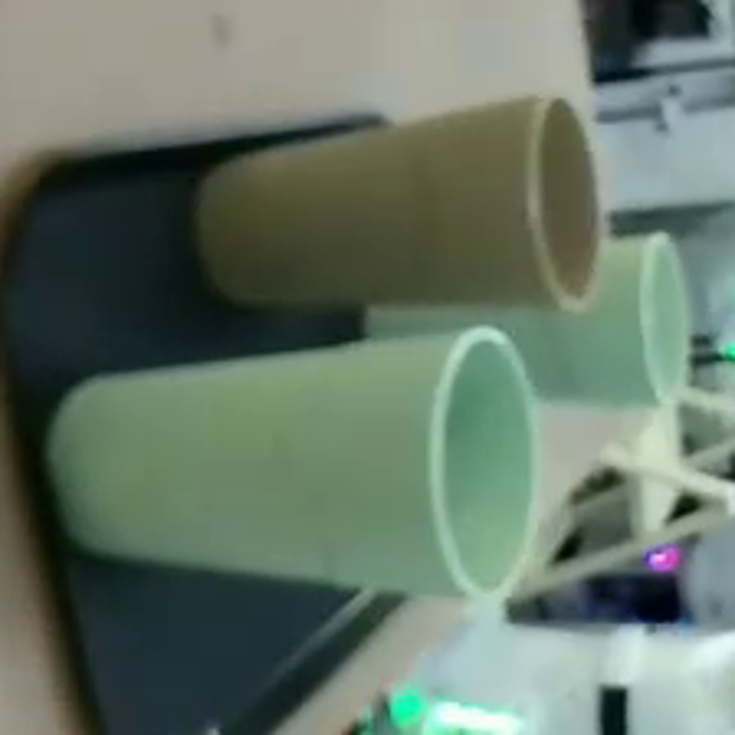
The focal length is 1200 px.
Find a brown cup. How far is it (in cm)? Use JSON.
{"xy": [454, 208], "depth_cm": 43.6}
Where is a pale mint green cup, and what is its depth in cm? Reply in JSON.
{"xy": [369, 464], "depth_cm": 34.7}
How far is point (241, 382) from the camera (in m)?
0.386
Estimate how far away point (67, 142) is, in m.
0.433
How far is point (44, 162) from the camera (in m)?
0.421
